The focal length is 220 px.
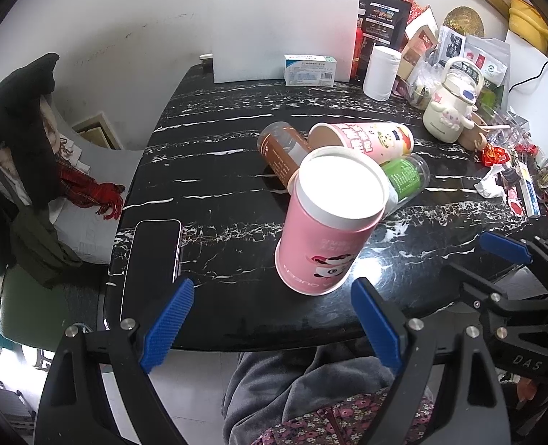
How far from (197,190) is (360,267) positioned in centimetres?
23.8

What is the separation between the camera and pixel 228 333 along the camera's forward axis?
210 millimetres

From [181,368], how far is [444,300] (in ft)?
3.400

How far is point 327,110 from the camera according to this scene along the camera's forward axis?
402 mm

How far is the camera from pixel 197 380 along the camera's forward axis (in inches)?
30.29

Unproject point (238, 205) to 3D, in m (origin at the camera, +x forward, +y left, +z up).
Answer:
(0.287, 0.047, 0.022)

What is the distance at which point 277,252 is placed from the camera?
25.1 centimetres

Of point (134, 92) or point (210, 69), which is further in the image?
point (134, 92)

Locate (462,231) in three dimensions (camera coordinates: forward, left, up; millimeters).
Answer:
(260, -302, -19)

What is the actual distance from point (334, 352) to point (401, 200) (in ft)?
1.013

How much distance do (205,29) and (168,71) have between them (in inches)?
8.08

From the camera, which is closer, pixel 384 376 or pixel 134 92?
pixel 384 376

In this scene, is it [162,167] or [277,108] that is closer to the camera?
[162,167]

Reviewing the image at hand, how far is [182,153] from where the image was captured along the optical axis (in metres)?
0.341

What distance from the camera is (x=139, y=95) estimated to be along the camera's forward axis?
643 mm

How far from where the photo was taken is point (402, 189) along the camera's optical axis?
0.762 ft

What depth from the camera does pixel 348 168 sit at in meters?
0.139
